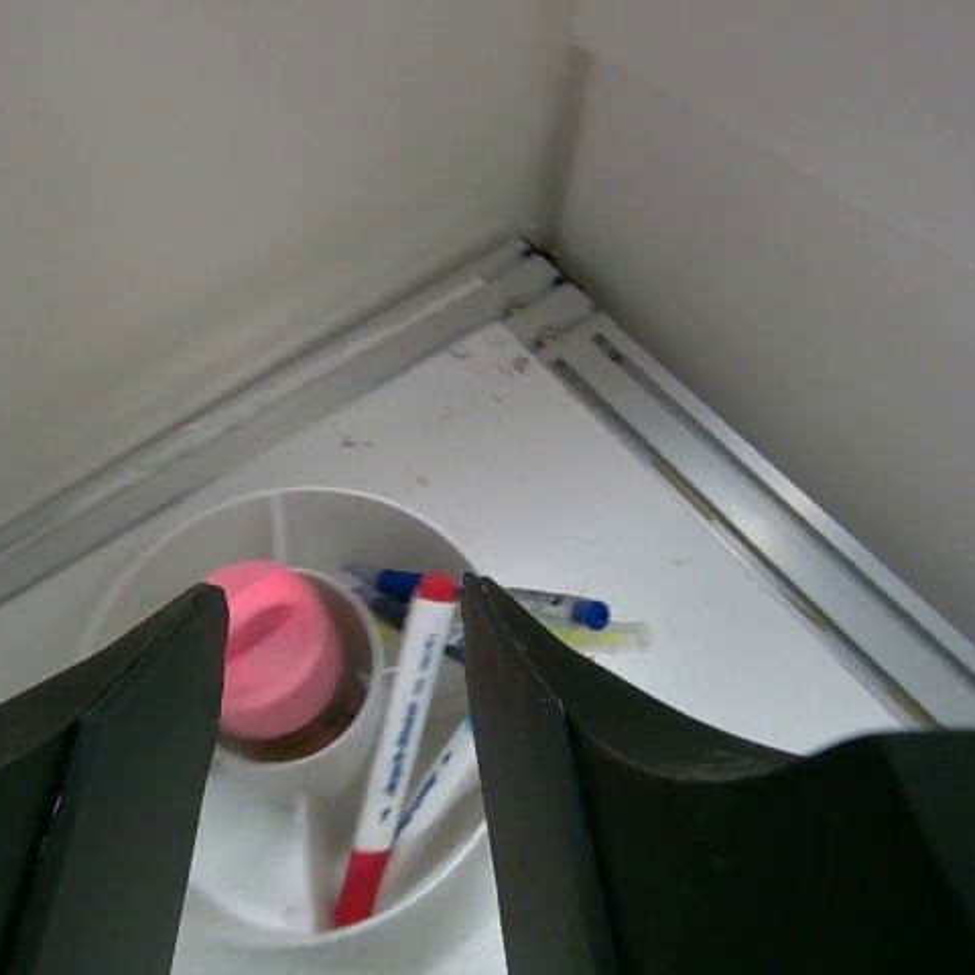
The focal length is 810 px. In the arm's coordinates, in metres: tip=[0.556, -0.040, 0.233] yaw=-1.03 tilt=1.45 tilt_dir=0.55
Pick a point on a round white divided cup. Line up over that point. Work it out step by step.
Round white divided cup: pixel (275, 833)
Going straight down, the gripper lands at: (393, 751)
Offset right in the picture ≈ -0.051 m
Offset up in the picture ≈ -0.008 m
Picture right, in the arm's axes = (cos(yaw), sin(yaw)) = (cos(-1.03), sin(-1.03)) = (0.515, -0.857)
Picture up, in the arm's axes = (-sin(yaw), cos(yaw)) = (0.857, 0.515)
Move = offset right · picture right + offset up · picture up = -0.051 · (0.515, -0.857) + (-0.008) · (0.857, 0.515) = (-0.033, 0.040) m
Target = tip + move = (0.556, -0.040) + (-0.033, 0.040) = (0.523, 0.000) m
Distance to move = √((-0.033)² + 0.040²) = 0.052 m
Lined up already (within 0.02 m)? 0.052 ≥ 0.02, so no
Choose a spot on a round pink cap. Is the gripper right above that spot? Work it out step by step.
Round pink cap: pixel (283, 659)
Going straight down, the gripper lands at: (393, 751)
Offset right in the picture ≈ -0.021 m
Offset up in the picture ≈ 0.009 m
Picture right, in the arm's axes = (cos(yaw), sin(yaw)) = (cos(-1.03), sin(-1.03)) = (0.515, -0.857)
Picture up, in the arm's axes = (-sin(yaw), cos(yaw)) = (0.857, 0.515)
Move = offset right · picture right + offset up · picture up = -0.021 · (0.515, -0.857) + 0.009 · (0.857, 0.515) = (-0.003, 0.023) m
Target = tip + move = (0.556, -0.040) + (-0.003, 0.023) = (0.553, -0.017) m
Distance to move = √((-0.003)² + 0.023²) = 0.023 m
Lined up (within 0.02 m)? 0.023 ≥ 0.02, so no
